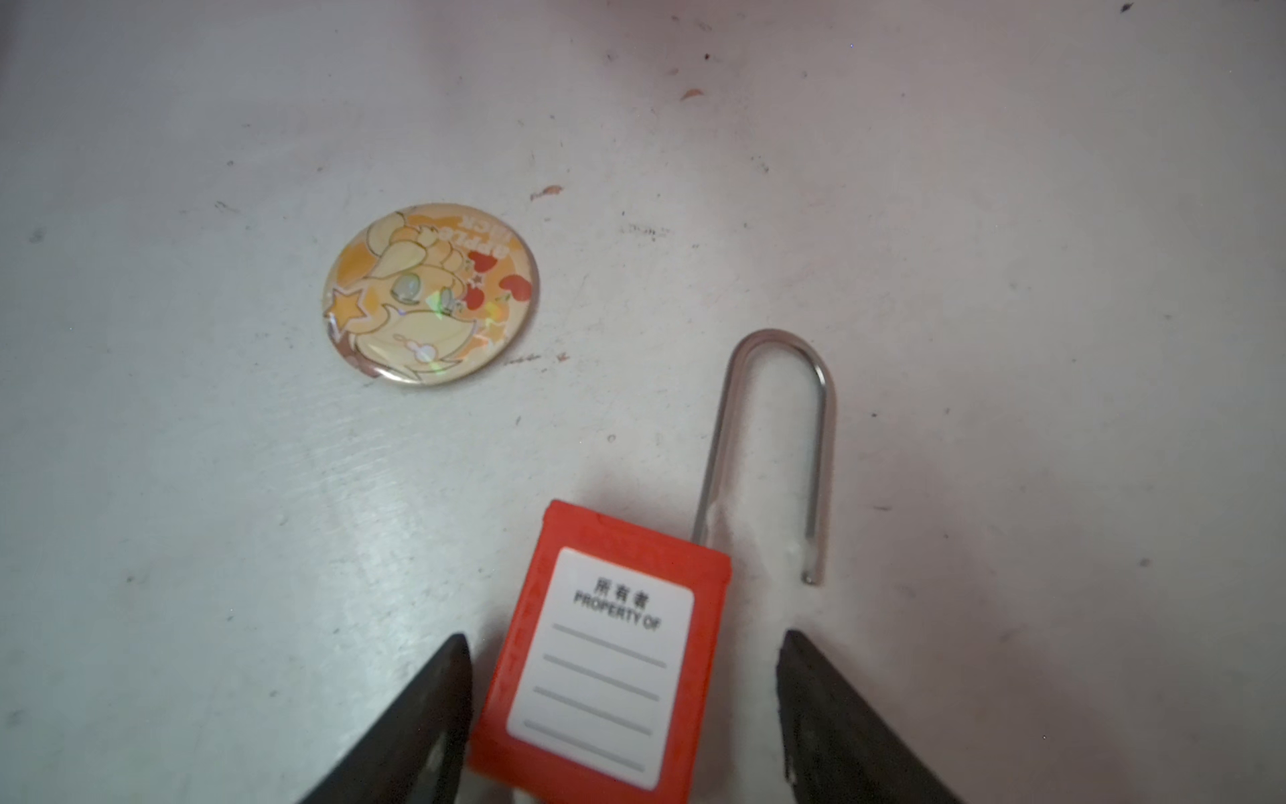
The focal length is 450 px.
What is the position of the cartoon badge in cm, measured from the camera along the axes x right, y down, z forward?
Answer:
(-5.3, -2.9, 12.7)
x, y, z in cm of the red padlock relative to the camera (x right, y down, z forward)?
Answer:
(-0.2, 4.3, 8.0)
